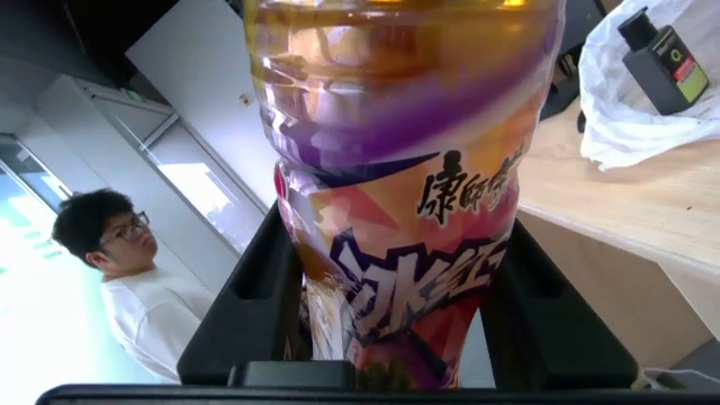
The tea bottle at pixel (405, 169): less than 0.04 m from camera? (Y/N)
N
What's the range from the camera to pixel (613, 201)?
0.404 m
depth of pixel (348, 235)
0.075 m
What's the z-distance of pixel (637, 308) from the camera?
1.094 m
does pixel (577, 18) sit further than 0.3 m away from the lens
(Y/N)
Y
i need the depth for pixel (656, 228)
0.327 m
